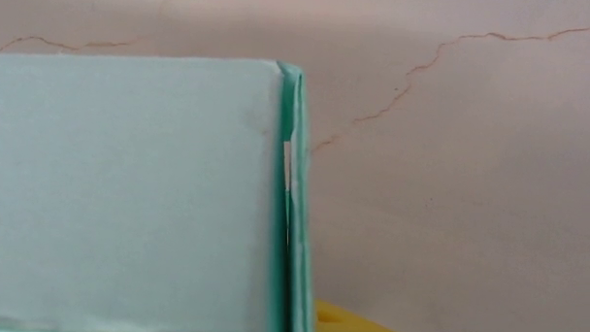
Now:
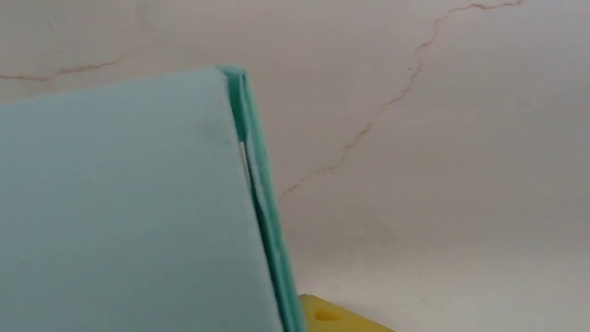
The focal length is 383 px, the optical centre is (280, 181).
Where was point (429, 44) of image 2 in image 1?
[426, 67]
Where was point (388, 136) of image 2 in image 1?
[351, 151]
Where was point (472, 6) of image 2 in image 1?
[489, 35]
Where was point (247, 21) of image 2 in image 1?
[249, 23]
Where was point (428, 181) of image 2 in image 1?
[381, 205]
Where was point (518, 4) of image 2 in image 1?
[549, 39]
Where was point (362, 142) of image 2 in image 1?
[322, 151]
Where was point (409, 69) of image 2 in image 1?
[396, 89]
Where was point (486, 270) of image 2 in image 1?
[420, 318]
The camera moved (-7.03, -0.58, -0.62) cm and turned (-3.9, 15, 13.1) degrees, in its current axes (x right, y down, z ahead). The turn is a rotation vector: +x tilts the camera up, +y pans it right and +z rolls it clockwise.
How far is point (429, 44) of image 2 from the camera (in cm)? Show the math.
Same point in image 1: (426, 67)
Lens distortion: small
Without the rotation = (426, 67) rotated by (3.9, -15, -13.1) degrees = (291, 27)
Parallax in x = 291 − 429 = -138 px
Pixels from centre = 291 − 280 = 11 px
Depth = (focal length × move right − pixels from centre × move ahead) / parallax = (383 × (-7.03) − 11 × (-0.62)) / (-138) = (-2692.49 − (-6.82)) / (-138) = -2685.67 / (-138) = 19.5 cm
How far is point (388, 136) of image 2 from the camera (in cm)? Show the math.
Same point in image 1: (351, 151)
Lens distortion: small
Without the rotation = (351, 151) rotated by (3.9, -15, -13.1) degrees = (239, 121)
Parallax in x = 239 − 388 = -149 px
Pixels from centre = 239 − 280 = -41 px
Depth = (focal length × move right − pixels from centre × move ahead) / parallax = (383 × (-7.03) − (-41) × (-0.62)) / (-149) = (-2692.49 − 25.42) / (-149) = -2717.91 / (-149) = 18.2 cm
